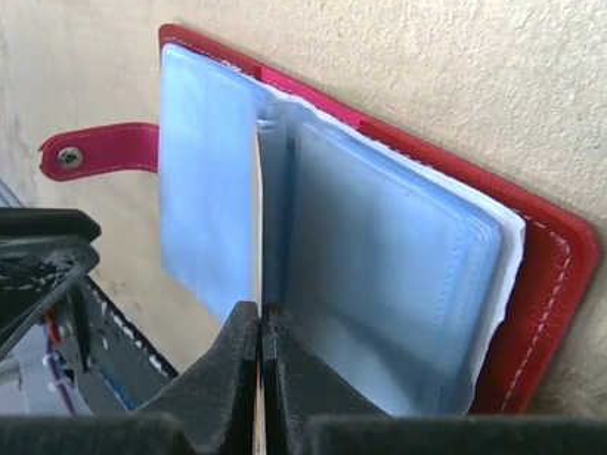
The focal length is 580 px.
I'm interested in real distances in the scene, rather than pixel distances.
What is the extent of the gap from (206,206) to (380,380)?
0.278ft

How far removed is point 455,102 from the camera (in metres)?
0.120

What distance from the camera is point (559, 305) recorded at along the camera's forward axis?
0.108 metres

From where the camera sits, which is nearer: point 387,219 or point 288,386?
point 288,386

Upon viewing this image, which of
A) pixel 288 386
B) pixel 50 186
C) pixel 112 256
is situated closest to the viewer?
pixel 288 386

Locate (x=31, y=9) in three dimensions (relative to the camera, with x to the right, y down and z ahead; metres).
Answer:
(-0.159, -0.128, 0.333)

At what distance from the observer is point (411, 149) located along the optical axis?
128 millimetres

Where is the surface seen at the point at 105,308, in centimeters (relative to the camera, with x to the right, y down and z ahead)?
(-12.4, 5.1, 35.5)

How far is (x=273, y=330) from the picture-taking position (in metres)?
0.119

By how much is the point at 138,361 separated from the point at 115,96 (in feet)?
0.509

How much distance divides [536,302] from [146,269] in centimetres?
21.7

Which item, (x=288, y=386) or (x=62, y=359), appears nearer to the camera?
(x=288, y=386)

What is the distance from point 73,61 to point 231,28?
0.517 ft

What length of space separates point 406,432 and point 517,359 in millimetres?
92

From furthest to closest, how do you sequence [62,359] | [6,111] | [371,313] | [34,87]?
[62,359] > [6,111] > [34,87] > [371,313]

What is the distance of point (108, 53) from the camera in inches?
10.12

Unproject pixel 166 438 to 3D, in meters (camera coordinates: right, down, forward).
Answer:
(-0.008, 0.012, 0.033)

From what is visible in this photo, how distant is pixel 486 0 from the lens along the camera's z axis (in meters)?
0.109

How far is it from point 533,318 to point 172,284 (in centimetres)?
18.8

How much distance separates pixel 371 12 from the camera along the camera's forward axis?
131 mm

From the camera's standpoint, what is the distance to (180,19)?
0.650 feet

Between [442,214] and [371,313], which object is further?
[371,313]

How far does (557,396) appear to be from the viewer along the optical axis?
0.385ft
